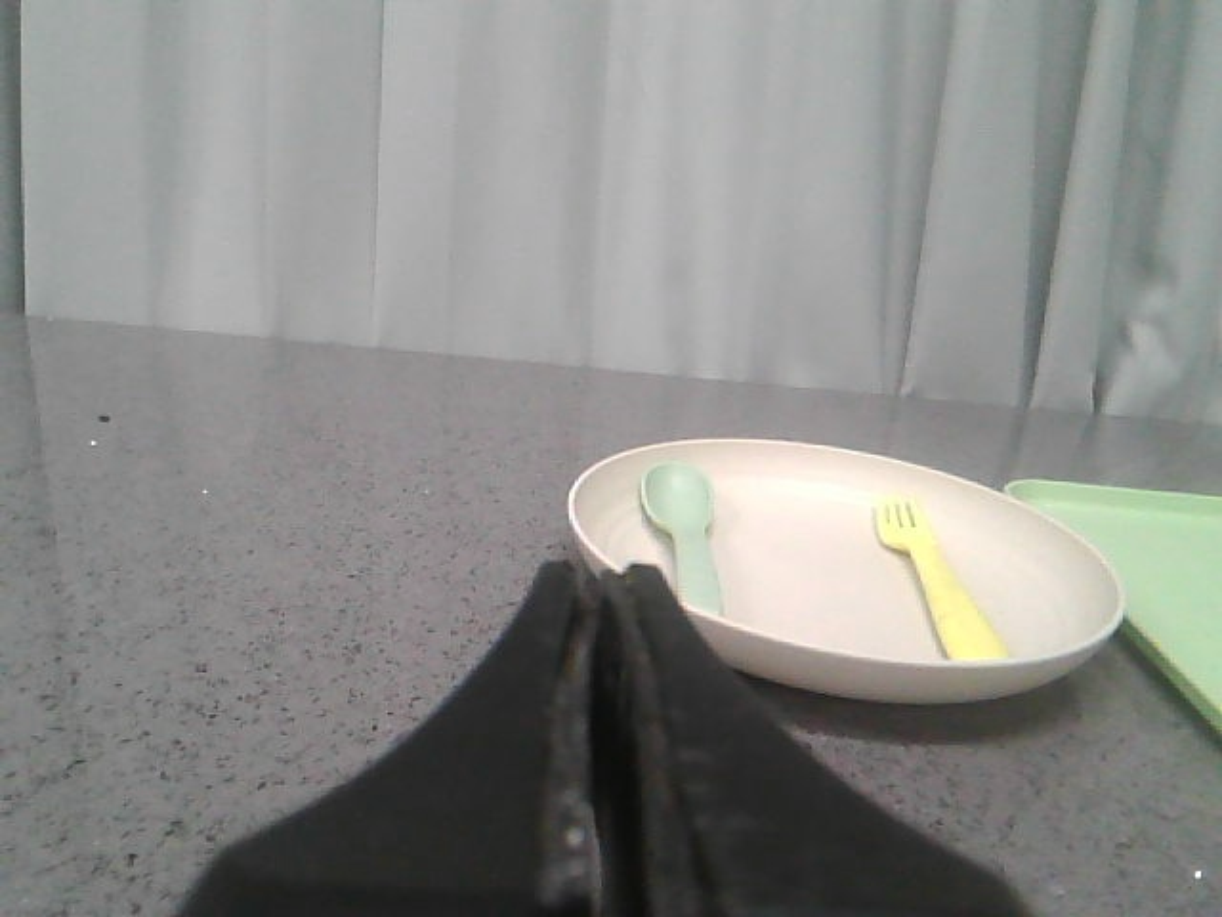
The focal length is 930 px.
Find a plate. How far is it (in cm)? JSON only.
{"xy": [825, 616], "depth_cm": 37.9}
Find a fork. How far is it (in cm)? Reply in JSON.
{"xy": [965, 631], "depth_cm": 35.4}
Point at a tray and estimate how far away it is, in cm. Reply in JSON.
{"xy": [1159, 539], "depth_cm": 49.8}
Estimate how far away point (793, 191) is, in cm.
73.7
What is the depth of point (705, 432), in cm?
62.7
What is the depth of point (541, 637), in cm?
9.8
